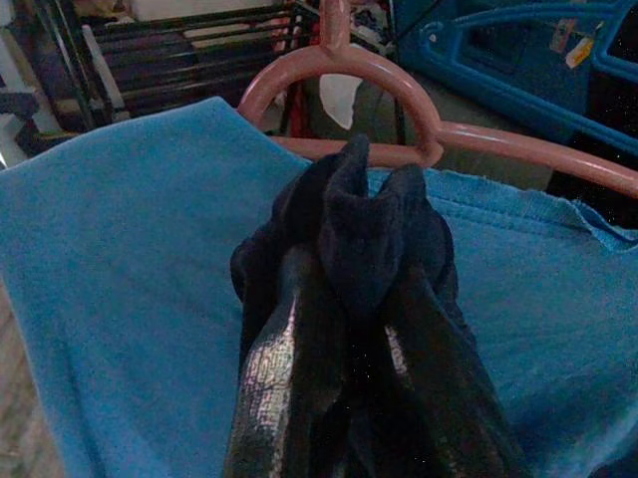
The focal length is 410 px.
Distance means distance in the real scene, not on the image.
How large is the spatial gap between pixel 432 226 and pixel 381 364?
0.125 ft

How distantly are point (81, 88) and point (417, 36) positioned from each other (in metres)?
0.60

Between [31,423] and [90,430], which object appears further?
[31,423]

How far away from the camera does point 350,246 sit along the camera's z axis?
67mm

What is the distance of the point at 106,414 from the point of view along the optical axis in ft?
0.41

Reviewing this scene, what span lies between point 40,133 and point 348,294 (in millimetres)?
1240

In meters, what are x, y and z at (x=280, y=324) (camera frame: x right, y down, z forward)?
(-0.006, 0.013, 0.063)

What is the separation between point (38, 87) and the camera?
3.360 feet

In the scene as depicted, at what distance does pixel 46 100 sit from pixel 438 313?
1271 mm

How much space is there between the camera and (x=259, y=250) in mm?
95

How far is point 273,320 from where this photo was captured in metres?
0.07

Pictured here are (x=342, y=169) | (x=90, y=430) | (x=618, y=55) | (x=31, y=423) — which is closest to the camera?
(x=342, y=169)

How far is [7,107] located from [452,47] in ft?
3.33

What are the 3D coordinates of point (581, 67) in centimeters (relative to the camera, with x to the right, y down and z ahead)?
(37.5, -24.9, 57.7)

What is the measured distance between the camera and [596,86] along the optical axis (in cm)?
56.8

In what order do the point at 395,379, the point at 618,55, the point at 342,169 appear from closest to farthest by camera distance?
the point at 395,379 < the point at 342,169 < the point at 618,55

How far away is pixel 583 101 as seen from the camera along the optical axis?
59.0 cm

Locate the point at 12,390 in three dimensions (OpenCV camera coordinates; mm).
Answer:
(-579, 284, 750)

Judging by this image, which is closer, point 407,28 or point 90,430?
point 90,430

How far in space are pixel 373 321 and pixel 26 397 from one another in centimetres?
91.9

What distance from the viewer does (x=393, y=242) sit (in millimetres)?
70

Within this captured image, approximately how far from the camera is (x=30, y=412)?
28.63 inches

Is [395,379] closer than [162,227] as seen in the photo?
Yes
